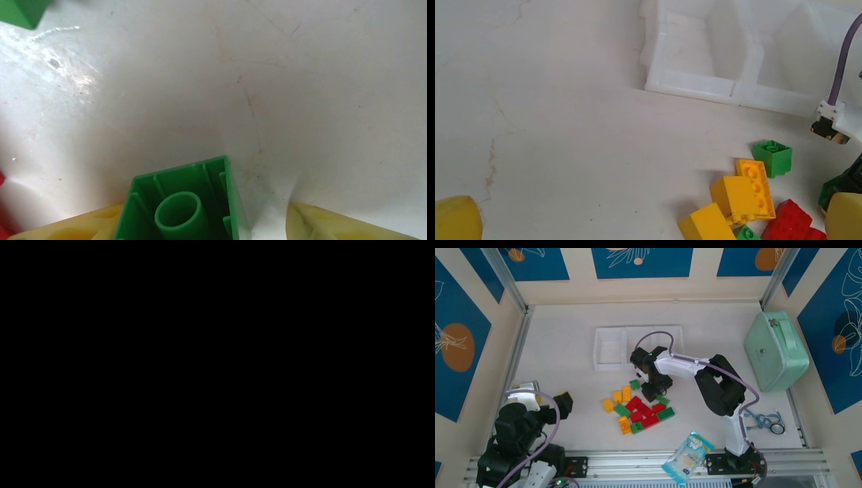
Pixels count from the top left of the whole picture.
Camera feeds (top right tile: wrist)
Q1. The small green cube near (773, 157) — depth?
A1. Estimated at 38.6 cm.

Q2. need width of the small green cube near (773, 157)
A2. 3.9 cm, roughly.

